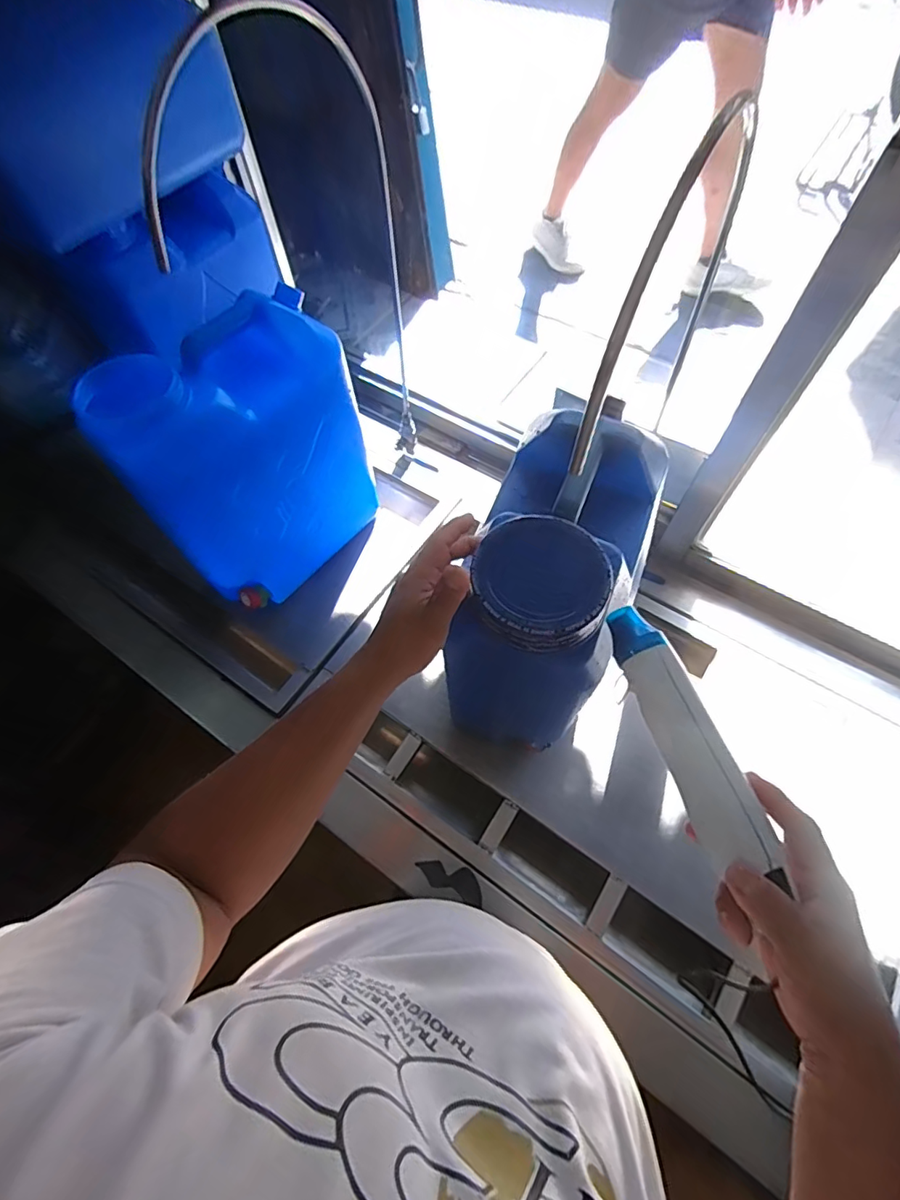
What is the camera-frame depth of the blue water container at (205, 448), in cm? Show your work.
Edge pixels: (94, 366), (287, 600)
True size parallel to the image plane ≈ 45.8 cm
Size in the image = √((287 - 94)² + (600 - 366)²) = 303 px
Focal length ≈ 520 px
Distance = focal length × true size / size in the image = 520 × 45.8 / 303 = 78.6 cm
